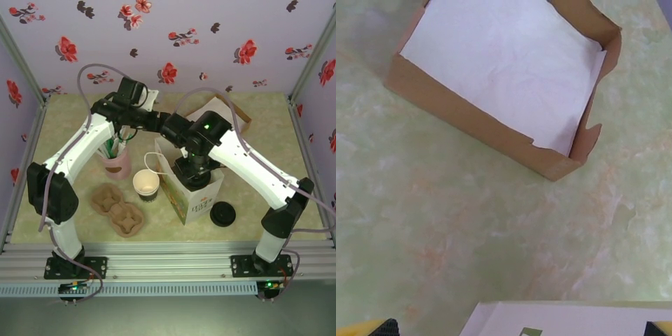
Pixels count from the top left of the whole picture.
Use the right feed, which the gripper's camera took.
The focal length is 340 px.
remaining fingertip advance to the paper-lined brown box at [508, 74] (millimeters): 323
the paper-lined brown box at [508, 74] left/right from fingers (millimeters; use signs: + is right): -16
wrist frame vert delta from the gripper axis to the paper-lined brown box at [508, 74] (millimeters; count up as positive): 19
